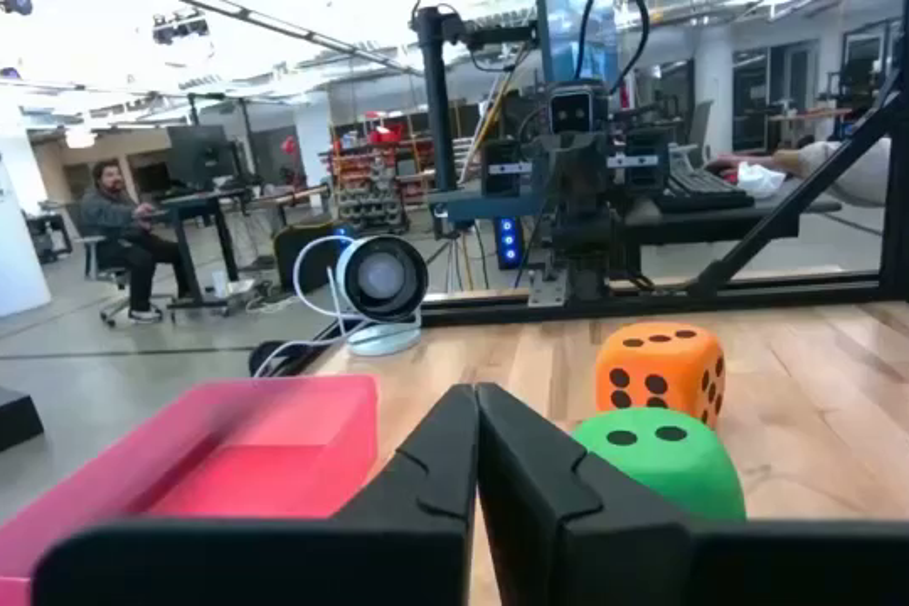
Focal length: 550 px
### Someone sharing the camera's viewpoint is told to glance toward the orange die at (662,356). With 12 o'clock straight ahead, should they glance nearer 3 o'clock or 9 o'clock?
3 o'clock

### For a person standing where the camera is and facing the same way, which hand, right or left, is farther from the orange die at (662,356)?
left

